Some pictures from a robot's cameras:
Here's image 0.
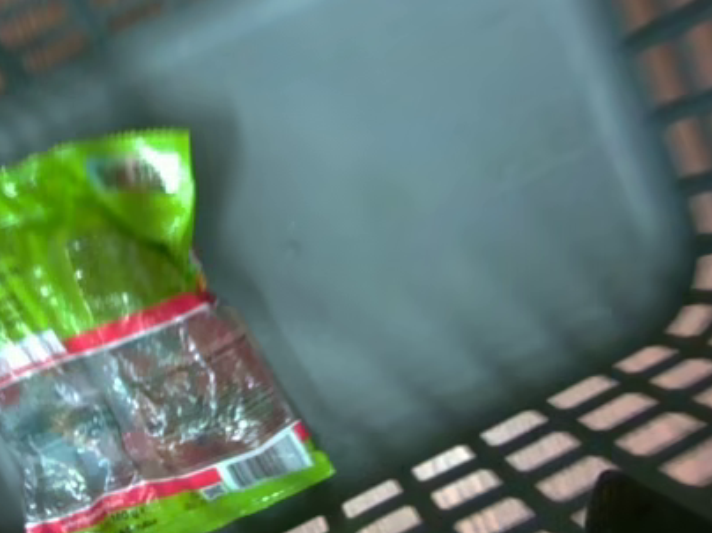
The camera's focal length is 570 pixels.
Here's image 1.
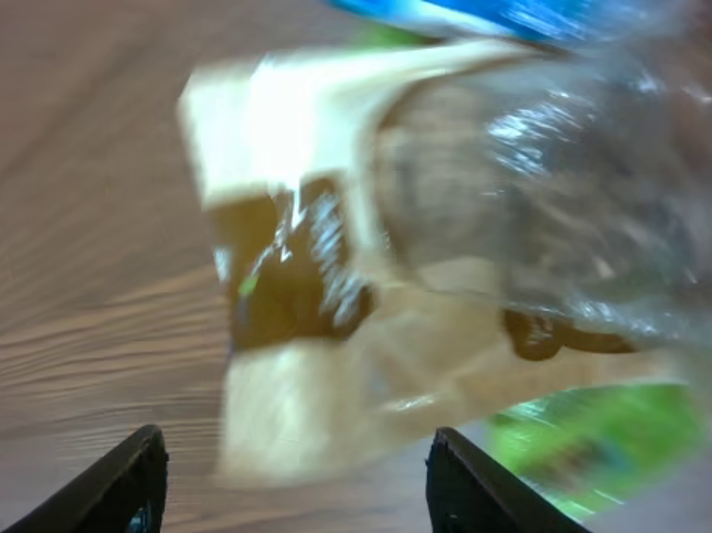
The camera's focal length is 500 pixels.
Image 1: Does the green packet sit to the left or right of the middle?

right

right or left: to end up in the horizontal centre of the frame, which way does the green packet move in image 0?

right

